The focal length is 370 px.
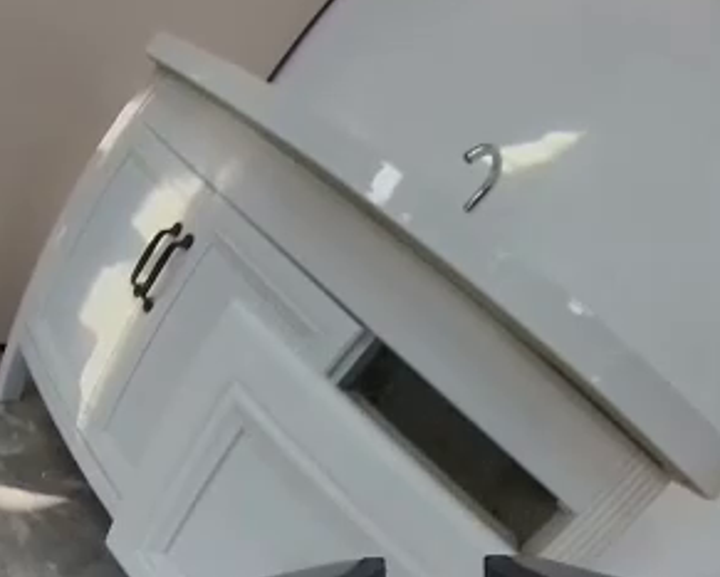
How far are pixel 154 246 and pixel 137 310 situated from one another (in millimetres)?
98

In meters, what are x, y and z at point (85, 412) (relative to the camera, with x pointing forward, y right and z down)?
(0.552, -0.467, 0.180)

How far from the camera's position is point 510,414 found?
33.1cm

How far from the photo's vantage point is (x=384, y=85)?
105.8 cm

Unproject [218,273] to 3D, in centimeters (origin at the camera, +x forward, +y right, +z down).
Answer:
(49.2, -18.2, -2.3)

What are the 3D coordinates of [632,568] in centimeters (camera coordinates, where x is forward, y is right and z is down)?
(52.0, 57.8, 58.6)

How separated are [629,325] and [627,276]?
0.115 metres

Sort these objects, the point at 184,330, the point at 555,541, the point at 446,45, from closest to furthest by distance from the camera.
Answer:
1. the point at 555,541
2. the point at 184,330
3. the point at 446,45

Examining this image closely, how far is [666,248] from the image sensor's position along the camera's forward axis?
0.698 meters

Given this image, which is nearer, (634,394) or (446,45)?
(634,394)

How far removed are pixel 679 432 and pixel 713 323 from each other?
0.648 metres

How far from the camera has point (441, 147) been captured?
3.118 feet

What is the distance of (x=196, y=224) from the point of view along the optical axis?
0.524 meters

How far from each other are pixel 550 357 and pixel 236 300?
0.370m

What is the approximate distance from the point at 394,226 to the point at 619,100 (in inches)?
34.32

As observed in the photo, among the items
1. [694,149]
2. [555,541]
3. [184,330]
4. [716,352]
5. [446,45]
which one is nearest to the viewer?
[555,541]

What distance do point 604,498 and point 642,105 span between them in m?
0.989

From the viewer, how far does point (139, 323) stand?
1.740 ft

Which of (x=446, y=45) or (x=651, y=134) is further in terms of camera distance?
(x=446, y=45)

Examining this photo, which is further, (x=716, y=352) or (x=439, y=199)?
(x=716, y=352)

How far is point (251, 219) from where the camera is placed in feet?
1.603

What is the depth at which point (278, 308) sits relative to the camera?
0.448m

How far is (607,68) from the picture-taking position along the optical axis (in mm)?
843
